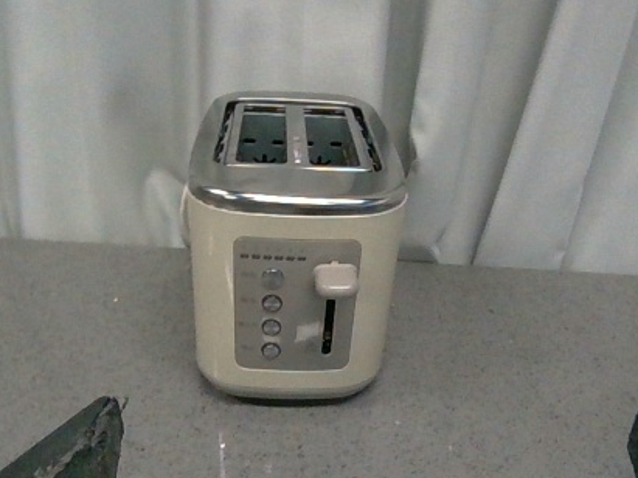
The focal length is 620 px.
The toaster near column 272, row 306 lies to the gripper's left.
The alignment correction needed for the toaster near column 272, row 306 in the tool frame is 4 cm left and 15 cm down.
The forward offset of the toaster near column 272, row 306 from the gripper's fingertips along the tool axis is 29 cm.
